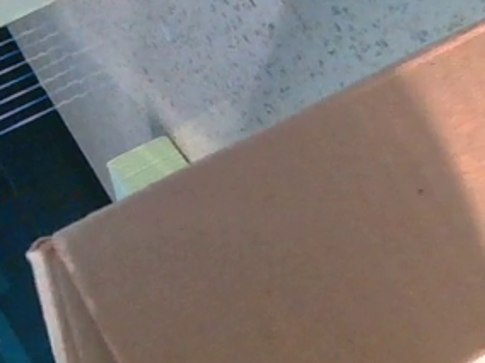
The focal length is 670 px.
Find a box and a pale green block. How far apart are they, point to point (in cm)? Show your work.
Box: at (257, 311), depth ≈ 8.2 cm
Pale green block: at (132, 171), depth ≈ 38.8 cm
Offset across the image ≈ 7.7 cm
Depth offset = 38.8 - 8.2 = 30.6 cm
Total distance = sqrt(offset across the image^2 + depth offset^2) = sqrt(7.7^2 + 30.6^2) = 31.6 cm
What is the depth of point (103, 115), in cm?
55.5
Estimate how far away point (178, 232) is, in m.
0.082
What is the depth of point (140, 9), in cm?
33.1
